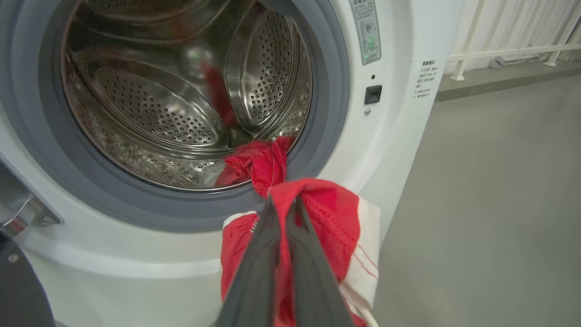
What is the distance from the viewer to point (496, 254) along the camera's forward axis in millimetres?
557

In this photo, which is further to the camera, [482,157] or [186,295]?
[482,157]

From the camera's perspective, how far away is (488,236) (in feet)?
1.955

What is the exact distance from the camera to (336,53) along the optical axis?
0.754 ft

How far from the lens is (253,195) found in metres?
0.344

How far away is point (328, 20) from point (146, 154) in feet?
1.463

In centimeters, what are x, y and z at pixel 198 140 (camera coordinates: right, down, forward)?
(-23.1, -4.2, 57.0)

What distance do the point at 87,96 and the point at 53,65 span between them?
28.2 centimetres

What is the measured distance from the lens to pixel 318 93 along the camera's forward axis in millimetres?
278

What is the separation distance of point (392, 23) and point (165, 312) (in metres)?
0.531

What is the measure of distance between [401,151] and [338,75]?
0.167 meters

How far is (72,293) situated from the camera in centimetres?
27.0

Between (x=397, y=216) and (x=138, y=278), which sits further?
(x=397, y=216)

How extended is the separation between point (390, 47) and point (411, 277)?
527mm

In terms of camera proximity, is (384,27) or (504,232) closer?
(384,27)

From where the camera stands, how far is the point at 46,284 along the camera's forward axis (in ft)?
0.812

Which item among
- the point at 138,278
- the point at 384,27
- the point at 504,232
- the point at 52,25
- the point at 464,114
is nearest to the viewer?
the point at 52,25

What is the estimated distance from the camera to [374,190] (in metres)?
0.367

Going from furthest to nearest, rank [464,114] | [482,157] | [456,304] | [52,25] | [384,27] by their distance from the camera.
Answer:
1. [464,114]
2. [482,157]
3. [456,304]
4. [384,27]
5. [52,25]

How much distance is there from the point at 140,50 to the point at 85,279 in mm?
401

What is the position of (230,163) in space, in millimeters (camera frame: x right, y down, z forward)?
(-97, 10, 369)

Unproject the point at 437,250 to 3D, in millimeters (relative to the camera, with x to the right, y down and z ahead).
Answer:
(390, 247, 576)

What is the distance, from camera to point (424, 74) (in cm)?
26.6
